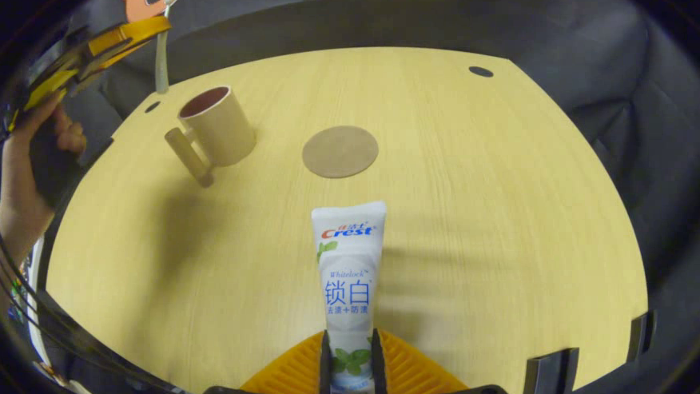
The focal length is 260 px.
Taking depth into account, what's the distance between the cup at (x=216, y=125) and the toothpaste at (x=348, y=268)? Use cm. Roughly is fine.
Around 25 cm, point to point.
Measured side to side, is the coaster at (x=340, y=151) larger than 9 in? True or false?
false
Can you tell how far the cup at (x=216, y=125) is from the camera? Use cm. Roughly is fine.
24 cm from the camera.
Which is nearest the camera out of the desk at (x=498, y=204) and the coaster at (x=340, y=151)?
The desk, it seems.
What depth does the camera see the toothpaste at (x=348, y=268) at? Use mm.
Close to 126 mm.
